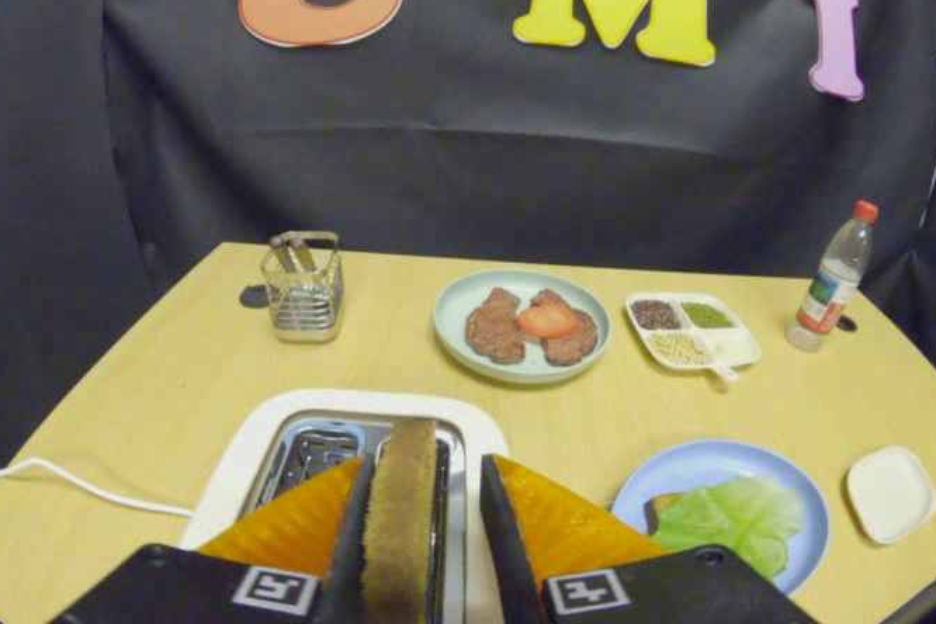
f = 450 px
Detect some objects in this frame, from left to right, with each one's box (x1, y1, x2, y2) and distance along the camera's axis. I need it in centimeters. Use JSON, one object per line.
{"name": "metal wire basket", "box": [261, 230, 344, 342], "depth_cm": 43.0}
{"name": "brown meat patty", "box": [465, 287, 526, 365], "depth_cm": 48.7}
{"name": "tomato slice", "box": [516, 304, 578, 339], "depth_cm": 49.4}
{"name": "brown meat patty", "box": [531, 290, 599, 367], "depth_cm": 45.6}
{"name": "blue plate", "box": [611, 440, 831, 594], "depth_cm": 30.1}
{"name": "white divided tray", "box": [625, 292, 760, 382], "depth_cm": 45.4}
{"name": "green lettuce leaf", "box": [654, 476, 804, 579], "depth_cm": 22.7}

